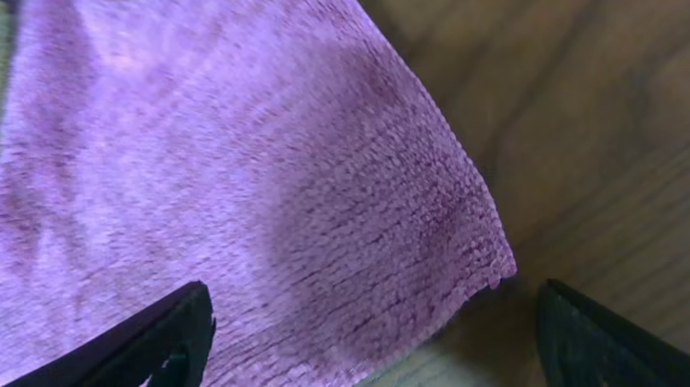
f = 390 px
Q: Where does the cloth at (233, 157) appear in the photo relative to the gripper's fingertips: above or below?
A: Above.
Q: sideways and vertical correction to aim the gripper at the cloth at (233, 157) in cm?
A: 4.4 centimeters to the left, then 2.1 centimeters up.
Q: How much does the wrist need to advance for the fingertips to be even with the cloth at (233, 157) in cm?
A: 4.7 centimeters.
